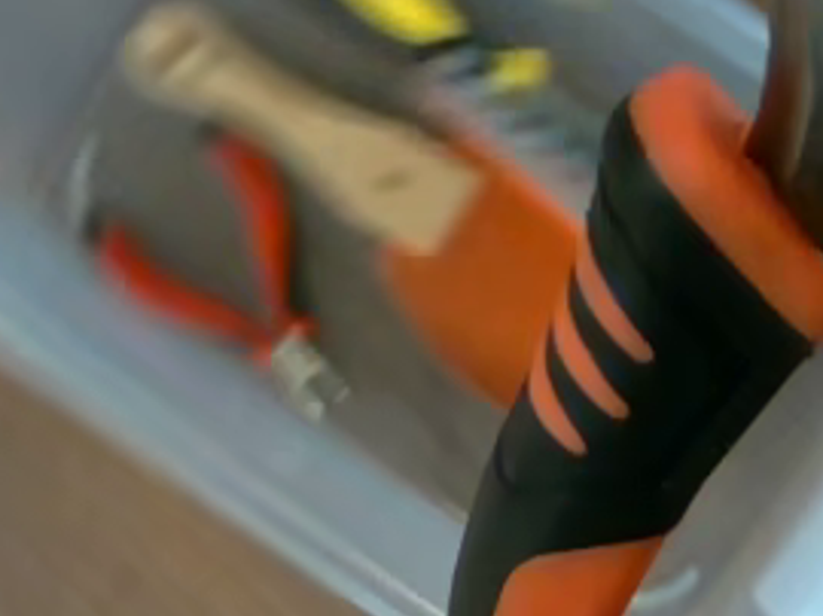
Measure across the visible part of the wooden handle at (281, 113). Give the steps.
Physical size ≈ 13.7 cm
Edge pixels: (137, 25), (455, 219)
Apparent size = √((455 − 137)² + (219 − 25)²) = 373 px
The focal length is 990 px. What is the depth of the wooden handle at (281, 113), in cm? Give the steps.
Depth = focal length × physical size / apparent size = 990 × 13.7 / 373 = 36.4 cm
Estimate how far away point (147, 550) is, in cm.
36.5
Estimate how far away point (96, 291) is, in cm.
36.5
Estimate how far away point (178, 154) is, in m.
0.365
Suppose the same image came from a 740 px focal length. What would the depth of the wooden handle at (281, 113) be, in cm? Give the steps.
Depth = focal length × physical size / apparent size = 740 × 13.7 / 373 = 27.2 cm
